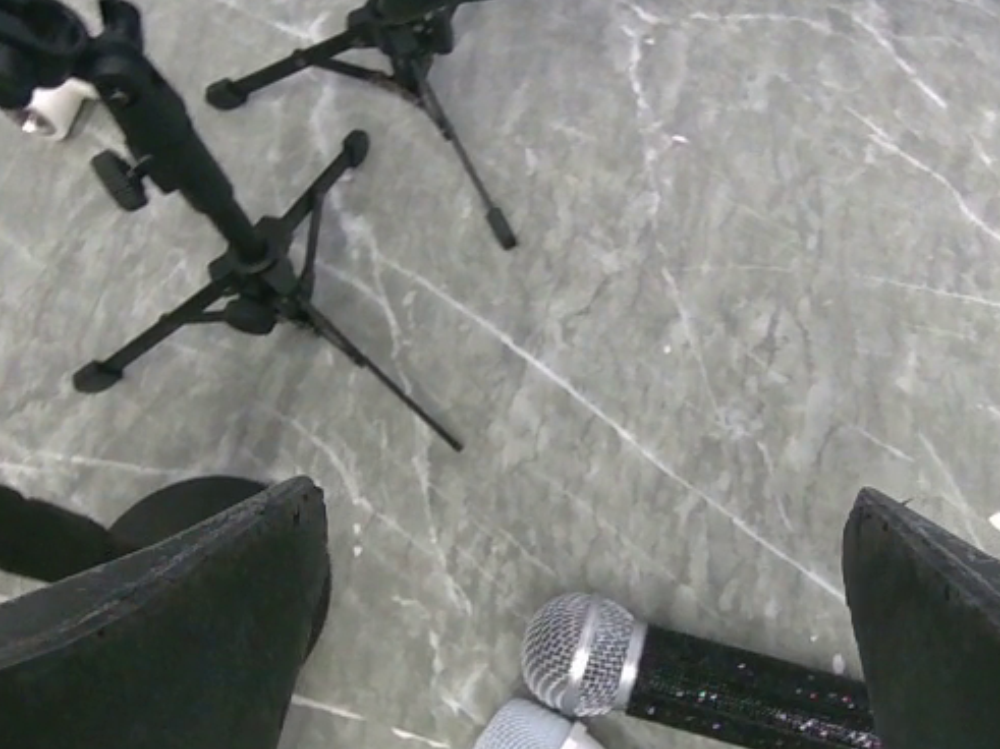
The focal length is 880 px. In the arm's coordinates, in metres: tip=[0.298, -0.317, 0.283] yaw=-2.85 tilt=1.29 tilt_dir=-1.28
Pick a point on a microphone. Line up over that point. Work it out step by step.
Microphone: pixel (607, 662)
Going straight down, the gripper lands at: (607, 659)
Offset right in the image ≈ 0.000 m
Offset up in the image ≈ -0.001 m
Image right, in the arm's axes = (cos(yaw), sin(yaw)) = (cos(-2.85), sin(-2.85)) = (-0.958, -0.287)
Image up, in the arm's axes = (-sin(yaw), cos(yaw)) = (0.287, -0.958)
Move = offset right × image right + offset up × image up = 0.000 × (-0.958, -0.287) + (-0.001) × (0.287, -0.958) = (0.000, 0.001) m
Goal = tip + move = (0.298, -0.317) + (0.000, 0.001) = (0.298, -0.316) m
Distance to move = √(0.000² + 0.001²) = 0.001 m
Lined up before moving (within 0.02 m)? 0.001 < 0.02, so yes
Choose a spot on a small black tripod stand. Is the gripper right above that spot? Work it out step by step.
Small black tripod stand: pixel (21, 41)
Going straight down, the gripper lands at: (607, 659)
Offset right in the image ≈ -0.164 m
Offset up in the image ≈ 0.145 m
Image right, in the arm's axes = (cos(yaw), sin(yaw)) = (cos(-2.85), sin(-2.85)) = (-0.958, -0.287)
Image up, in the arm's axes = (-sin(yaw), cos(yaw)) = (0.287, -0.958)
Move = offset right × image right + offset up × image up = -0.164 × (-0.958, -0.287) + 0.145 × (0.287, -0.958) = (0.199, -0.092) m
Goal = tip + move = (0.298, -0.317) + (0.199, -0.092) = (0.497, -0.409) m
Distance to move = √(0.199² + (-0.092)²) = 0.219 m
Lined up (within 0.02 m)? 0.219 ≥ 0.02, so no
